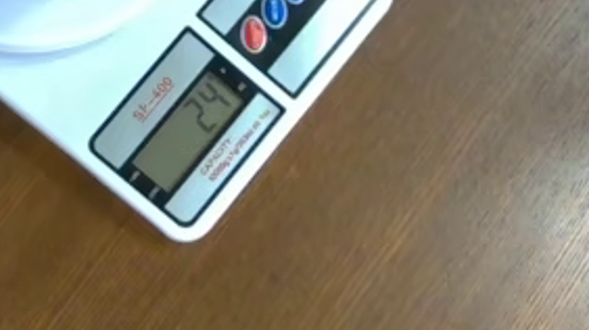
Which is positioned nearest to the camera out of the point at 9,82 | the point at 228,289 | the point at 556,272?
the point at 9,82

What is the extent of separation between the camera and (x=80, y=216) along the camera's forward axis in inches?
11.38

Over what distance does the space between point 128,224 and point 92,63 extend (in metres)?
0.07

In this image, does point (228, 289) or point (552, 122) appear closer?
point (228, 289)

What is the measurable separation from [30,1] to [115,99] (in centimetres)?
5.2

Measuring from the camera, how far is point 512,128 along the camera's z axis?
1.098 ft

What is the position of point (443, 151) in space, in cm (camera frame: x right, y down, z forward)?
(6.6, -0.5, 32.6)

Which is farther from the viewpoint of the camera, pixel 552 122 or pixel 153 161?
pixel 552 122

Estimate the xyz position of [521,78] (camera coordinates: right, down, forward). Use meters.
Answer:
(0.103, -0.039, 0.340)

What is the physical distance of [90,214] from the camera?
0.952 ft

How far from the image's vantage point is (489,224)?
323 millimetres

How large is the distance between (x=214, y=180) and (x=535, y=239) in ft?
0.49

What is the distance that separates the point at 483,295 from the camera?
0.32 metres

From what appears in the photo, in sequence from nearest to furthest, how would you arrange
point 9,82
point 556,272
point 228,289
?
point 9,82, point 228,289, point 556,272

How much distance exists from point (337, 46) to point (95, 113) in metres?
0.11

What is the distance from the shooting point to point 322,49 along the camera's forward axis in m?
0.31

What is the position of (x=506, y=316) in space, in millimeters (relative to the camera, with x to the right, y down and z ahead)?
(93, 68, 316)

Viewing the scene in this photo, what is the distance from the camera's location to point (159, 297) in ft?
0.95

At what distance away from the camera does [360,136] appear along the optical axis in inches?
12.60

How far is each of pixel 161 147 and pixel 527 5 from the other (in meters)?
0.19

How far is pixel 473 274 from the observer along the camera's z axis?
0.32 meters

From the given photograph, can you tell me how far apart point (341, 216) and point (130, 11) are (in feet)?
0.42

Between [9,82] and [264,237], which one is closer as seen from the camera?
[9,82]
